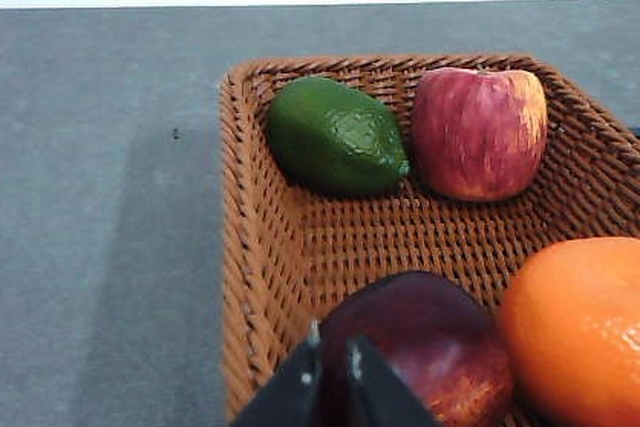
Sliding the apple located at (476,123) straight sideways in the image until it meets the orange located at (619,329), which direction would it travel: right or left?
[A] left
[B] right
[B]

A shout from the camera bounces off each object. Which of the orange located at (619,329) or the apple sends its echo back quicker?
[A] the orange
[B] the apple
[A]

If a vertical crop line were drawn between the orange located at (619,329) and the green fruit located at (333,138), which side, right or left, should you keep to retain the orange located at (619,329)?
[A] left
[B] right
[B]

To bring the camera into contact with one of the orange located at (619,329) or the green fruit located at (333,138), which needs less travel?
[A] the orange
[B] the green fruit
[A]

